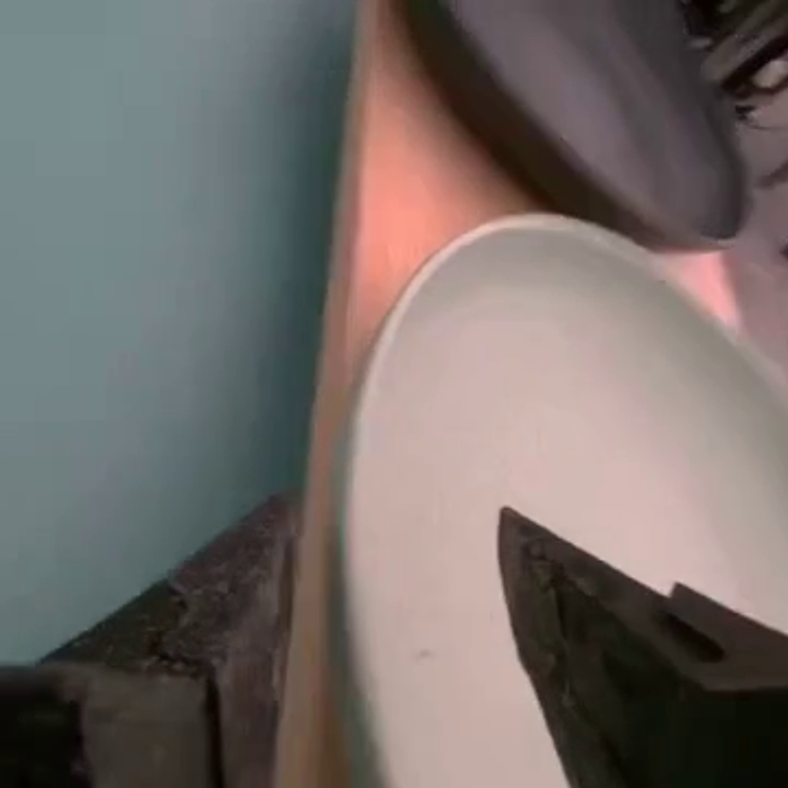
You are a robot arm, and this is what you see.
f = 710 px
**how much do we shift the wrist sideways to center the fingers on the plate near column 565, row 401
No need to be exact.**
2 inches right.

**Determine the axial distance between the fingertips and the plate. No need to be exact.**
About 3 inches.

